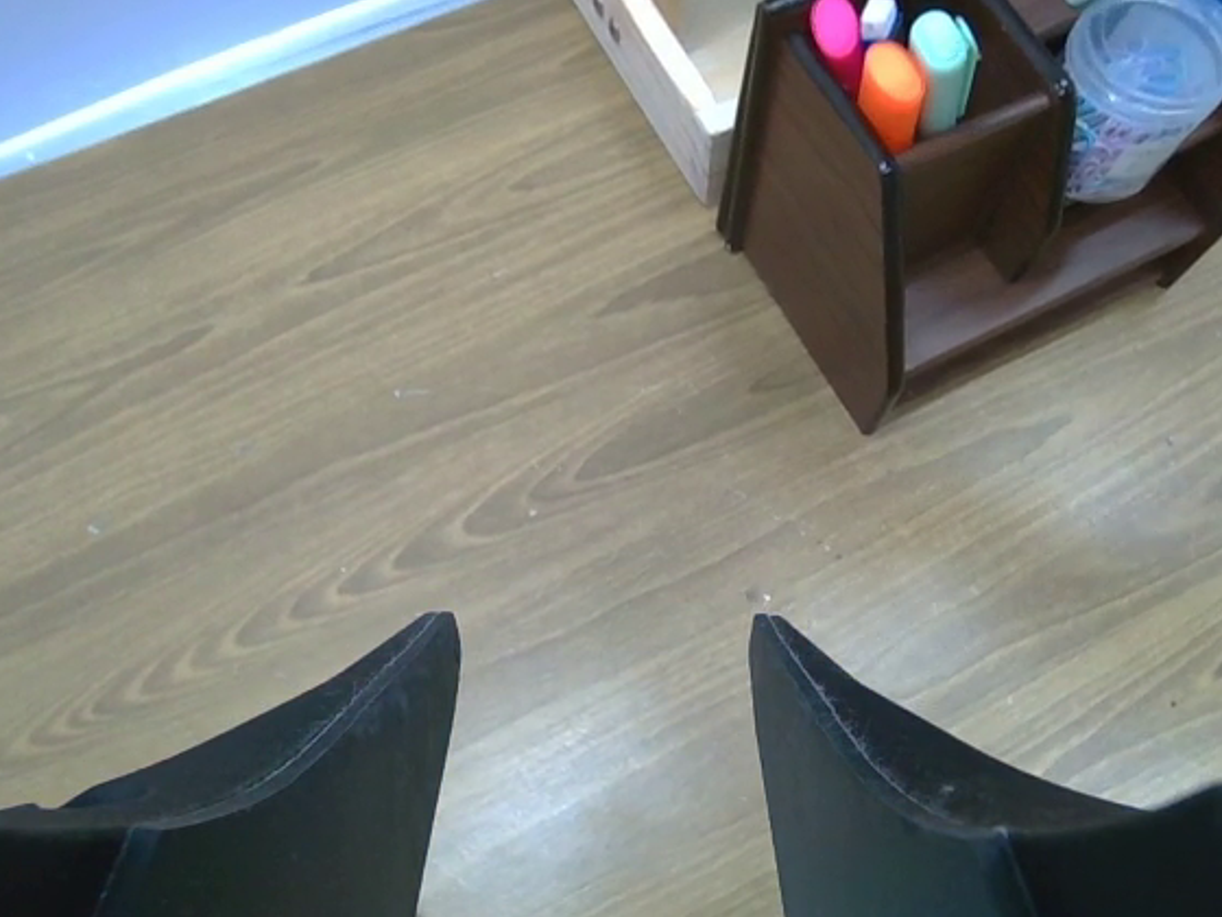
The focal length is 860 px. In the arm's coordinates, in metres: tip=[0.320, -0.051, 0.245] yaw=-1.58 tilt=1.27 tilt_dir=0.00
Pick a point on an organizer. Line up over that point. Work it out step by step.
Organizer: pixel (921, 258)
Going straight down, the gripper lands at: (643, 781)
Error right in the picture ≈ 0.129 m
Error up in the picture ≈ 0.217 m
Picture right, in the arm's axes = (cos(yaw), sin(yaw)) = (cos(-1.58), sin(-1.58)) = (-0.009, -1.000)
Picture up, in the arm's axes = (-sin(yaw), cos(yaw)) = (1.000, -0.009)
Move = error right × picture right + error up × picture up = 0.129 × (-0.009, -1.000) + 0.217 × (1.000, -0.009) = (0.216, -0.131) m
Goal = tip + move = (0.320, -0.051) + (0.216, -0.131) = (0.536, -0.182) m
Length of the move = √(0.216² + (-0.131)²) = 0.253 m
Lined up already (within 0.02 m)? 0.253 ≥ 0.02, so no
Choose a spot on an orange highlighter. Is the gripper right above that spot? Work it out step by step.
Orange highlighter: pixel (891, 77)
Going straight down, the gripper lands at: (643, 781)
Error right in the picture ≈ 0.091 m
Error up in the picture ≈ 0.210 m
Picture right, in the arm's axes = (cos(yaw), sin(yaw)) = (cos(-1.58), sin(-1.58)) = (-0.009, -1.000)
Picture up, in the arm's axes = (-sin(yaw), cos(yaw)) = (1.000, -0.009)
Move = error right × picture right + error up × picture up = 0.091 × (-0.009, -1.000) + 0.210 × (1.000, -0.009) = (0.209, -0.093) m
Goal = tip + move = (0.320, -0.051) + (0.209, -0.093) = (0.529, -0.144) m
Length of the move = √(0.209² + (-0.093)²) = 0.229 m
Lined up (within 0.02 m)? 0.229 ≥ 0.02, so no
